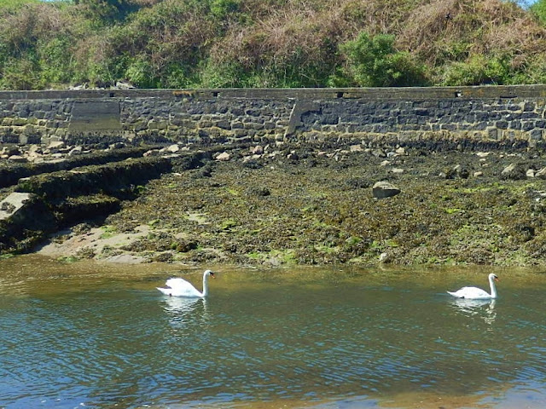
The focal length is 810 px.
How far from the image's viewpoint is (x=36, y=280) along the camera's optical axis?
1044 centimetres

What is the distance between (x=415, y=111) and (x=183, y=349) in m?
16.1

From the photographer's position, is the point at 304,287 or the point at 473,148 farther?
the point at 473,148

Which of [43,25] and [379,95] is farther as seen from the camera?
[43,25]

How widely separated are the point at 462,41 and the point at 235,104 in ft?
27.9

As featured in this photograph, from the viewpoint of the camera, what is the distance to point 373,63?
25250 mm

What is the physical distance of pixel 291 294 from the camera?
9.54 m

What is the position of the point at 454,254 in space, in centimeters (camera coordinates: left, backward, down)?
(-251, -1118, 69)

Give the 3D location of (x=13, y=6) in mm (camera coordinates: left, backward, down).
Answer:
(12869, -39938, -9826)

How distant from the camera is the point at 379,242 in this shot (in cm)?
1164

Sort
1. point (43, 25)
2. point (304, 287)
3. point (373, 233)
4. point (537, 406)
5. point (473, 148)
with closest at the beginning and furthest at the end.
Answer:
point (537, 406) → point (304, 287) → point (373, 233) → point (473, 148) → point (43, 25)

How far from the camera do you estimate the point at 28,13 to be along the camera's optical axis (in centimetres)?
3684

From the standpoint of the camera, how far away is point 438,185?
1538cm

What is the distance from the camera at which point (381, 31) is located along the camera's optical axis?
2945 centimetres

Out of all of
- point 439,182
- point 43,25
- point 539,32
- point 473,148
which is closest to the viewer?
point 439,182

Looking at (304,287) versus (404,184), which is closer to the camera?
(304,287)

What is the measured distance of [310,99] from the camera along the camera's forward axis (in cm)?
2380

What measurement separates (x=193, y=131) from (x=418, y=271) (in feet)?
52.0

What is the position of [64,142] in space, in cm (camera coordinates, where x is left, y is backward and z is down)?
(683, -2639, -202)

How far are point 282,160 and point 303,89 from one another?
395 centimetres

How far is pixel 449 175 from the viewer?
1639cm

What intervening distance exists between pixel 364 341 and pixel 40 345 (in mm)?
3116

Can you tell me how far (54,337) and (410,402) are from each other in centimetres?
372
